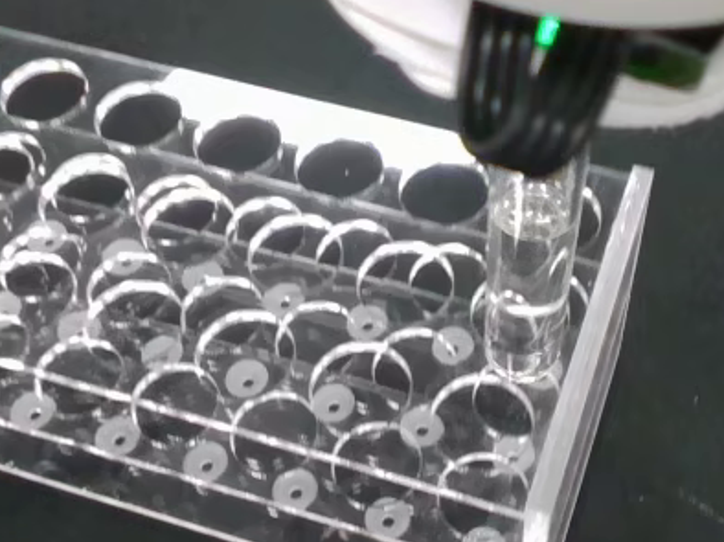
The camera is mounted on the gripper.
distance camera pixel (702,241)
Write numbers in words. thirty-one centimetres
Checking: how far is pixel (324,337) from pixel (717,465)? Write numbers in words. ten centimetres
i need the depth for pixel (682,412)
Write numbers in words. twenty-eight centimetres
Tell me how far into the scene pixel (397,327) sits, measured from the camera. Write numbers in words. twenty-nine centimetres
distance from pixel (682,412) to pixel (702,241)? Write numbers in words. five centimetres
Work out how far pixel (693,247) is from the camera's viewpoint. Write numbers in words. thirty centimetres
What's the depth to pixel (403,302)? Write numbers in words. thirty centimetres
distance from camera to pixel (324,337)? Write numbers in words. twenty-nine centimetres
